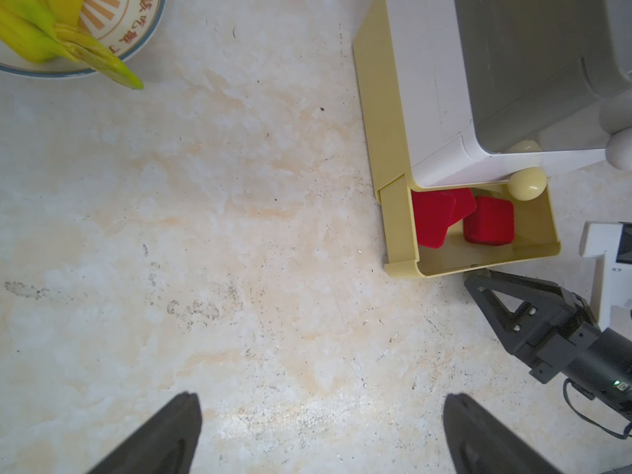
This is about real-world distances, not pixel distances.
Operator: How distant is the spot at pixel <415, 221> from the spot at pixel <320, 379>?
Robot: Approx. 19.5 centimetres
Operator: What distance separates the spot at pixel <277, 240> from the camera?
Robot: Approx. 28.5 centimetres
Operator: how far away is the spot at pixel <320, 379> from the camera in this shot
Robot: Approx. 28.1 centimetres
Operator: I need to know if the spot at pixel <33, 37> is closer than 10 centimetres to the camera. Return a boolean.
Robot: False
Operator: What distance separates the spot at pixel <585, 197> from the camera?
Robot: Approx. 43.7 centimetres
